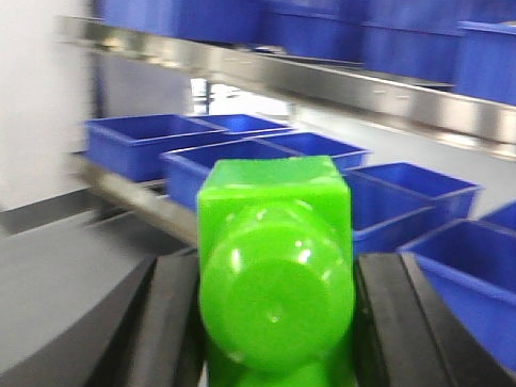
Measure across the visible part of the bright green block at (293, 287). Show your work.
Actual span ~ 2.8 cm
Opposite edges: (199, 289), (354, 287)
Span in pixels = sqrt((354 - 199)**2 + (289 - 287)**2) = 155 px
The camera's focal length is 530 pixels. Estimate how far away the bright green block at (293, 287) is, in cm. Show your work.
Depth = focal length * actual span / span in pixels = 530 * 2.8 / 155 = 9.6 cm
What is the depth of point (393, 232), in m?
1.511
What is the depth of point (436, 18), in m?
1.589
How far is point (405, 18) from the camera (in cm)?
165.3
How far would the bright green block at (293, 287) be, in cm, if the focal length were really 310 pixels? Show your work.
Depth = focal length * actual span / span in pixels = 310 * 2.8 / 155 = 5.6 cm
